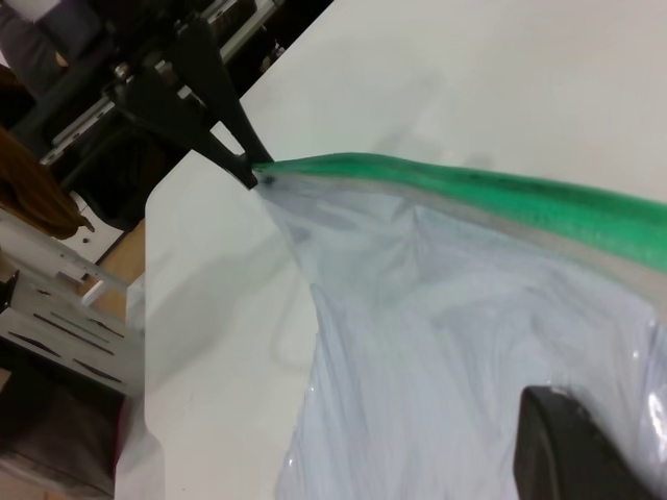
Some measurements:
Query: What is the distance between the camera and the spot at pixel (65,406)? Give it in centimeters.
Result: 114.8
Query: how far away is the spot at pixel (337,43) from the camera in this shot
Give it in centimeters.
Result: 60.3
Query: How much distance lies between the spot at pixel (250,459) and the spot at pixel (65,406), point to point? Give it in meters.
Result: 0.874
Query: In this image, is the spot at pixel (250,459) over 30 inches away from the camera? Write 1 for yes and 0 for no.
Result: 0
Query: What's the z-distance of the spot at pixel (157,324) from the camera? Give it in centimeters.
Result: 59.3
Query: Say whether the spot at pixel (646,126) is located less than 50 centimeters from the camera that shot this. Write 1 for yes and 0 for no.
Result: 1
